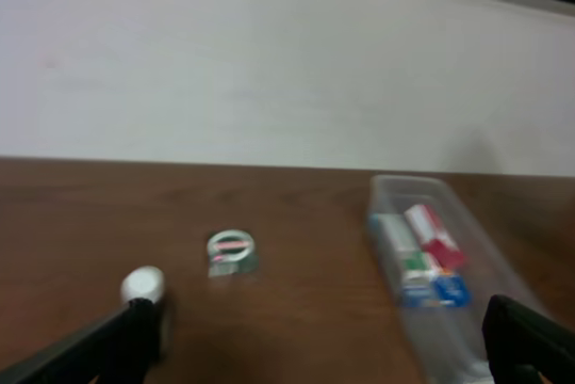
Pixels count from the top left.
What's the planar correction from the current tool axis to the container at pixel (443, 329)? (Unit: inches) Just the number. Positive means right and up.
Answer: [7.0, -11.8]
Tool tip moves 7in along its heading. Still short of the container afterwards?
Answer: yes
